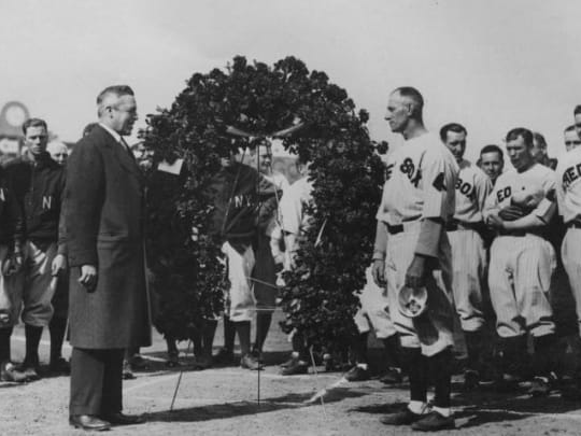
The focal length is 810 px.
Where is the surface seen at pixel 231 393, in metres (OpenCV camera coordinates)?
(-0.53, 1.60, 7.39)

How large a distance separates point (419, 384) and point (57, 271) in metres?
3.48

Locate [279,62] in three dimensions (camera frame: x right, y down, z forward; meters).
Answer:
(-0.11, -1.47, 7.68)

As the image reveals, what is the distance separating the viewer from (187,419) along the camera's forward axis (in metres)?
6.14

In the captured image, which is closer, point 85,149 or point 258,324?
point 85,149

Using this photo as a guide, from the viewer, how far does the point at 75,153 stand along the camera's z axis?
586 centimetres

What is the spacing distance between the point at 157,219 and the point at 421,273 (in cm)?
304

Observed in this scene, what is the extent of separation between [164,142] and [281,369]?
281 centimetres

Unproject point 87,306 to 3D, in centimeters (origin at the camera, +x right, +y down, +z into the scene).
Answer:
(-142, 62, 569)

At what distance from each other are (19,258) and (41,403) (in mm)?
1874

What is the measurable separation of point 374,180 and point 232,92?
158 cm

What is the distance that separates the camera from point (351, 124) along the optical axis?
7.65 metres

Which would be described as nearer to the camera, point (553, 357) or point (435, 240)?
point (435, 240)

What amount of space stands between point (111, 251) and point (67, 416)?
1.43 m

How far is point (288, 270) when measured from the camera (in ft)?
26.6

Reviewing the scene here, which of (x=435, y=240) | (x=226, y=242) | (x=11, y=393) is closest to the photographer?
(x=435, y=240)

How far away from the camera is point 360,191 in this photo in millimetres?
7671

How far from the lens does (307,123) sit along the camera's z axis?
756 cm

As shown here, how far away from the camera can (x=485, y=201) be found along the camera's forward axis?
807cm

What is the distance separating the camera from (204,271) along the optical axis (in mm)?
7817

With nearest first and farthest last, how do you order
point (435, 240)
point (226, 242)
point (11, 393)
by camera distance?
point (435, 240) < point (11, 393) < point (226, 242)

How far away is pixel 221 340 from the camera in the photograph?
1185cm

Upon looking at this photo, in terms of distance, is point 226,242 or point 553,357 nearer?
point 553,357
